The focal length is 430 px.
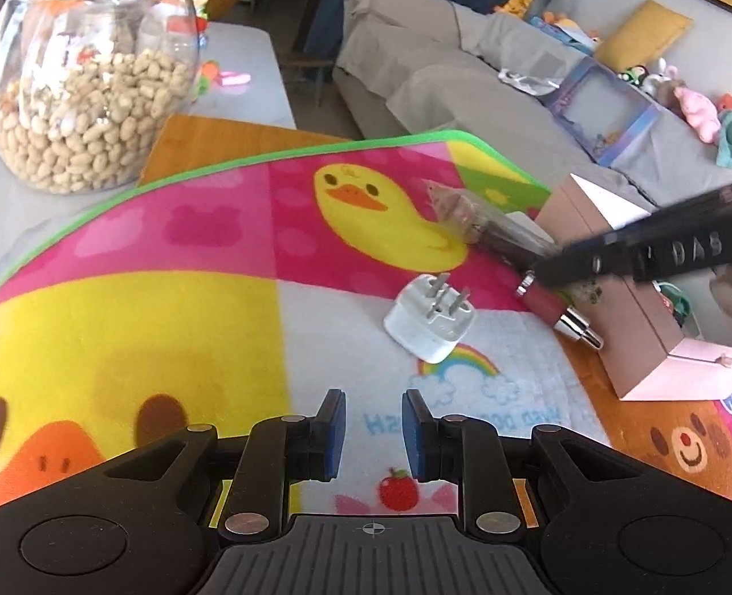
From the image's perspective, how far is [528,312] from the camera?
287 millimetres

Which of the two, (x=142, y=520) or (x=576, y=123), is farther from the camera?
(x=576, y=123)

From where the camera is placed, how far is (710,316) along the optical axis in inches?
13.41

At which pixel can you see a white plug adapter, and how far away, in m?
(430, 322), 0.212 m

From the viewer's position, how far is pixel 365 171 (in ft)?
1.115

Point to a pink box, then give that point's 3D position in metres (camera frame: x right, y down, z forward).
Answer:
(650, 335), at (0.189, 0.026, 0.238)

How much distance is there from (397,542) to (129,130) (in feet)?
1.407

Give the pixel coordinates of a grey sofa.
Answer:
[484, 79]

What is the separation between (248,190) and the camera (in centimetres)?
26.7

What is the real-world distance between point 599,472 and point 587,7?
6.905ft

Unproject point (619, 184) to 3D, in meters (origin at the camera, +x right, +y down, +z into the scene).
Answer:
(0.671, -0.299, 0.956)

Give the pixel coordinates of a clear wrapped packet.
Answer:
(491, 222)

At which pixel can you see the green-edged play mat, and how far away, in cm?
(142, 308), 17.9 cm

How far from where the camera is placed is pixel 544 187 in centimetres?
46.1

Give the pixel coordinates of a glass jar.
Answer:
(92, 85)

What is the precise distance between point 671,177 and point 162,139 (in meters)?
1.244

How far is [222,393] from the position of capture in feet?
0.540

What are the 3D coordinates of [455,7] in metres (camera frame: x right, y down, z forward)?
(0.424, -1.394, 1.674)

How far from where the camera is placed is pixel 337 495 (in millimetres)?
153

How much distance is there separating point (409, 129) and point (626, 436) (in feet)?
3.432

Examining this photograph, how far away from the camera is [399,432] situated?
183 mm

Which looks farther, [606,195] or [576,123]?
[576,123]

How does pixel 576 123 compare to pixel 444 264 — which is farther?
pixel 576 123
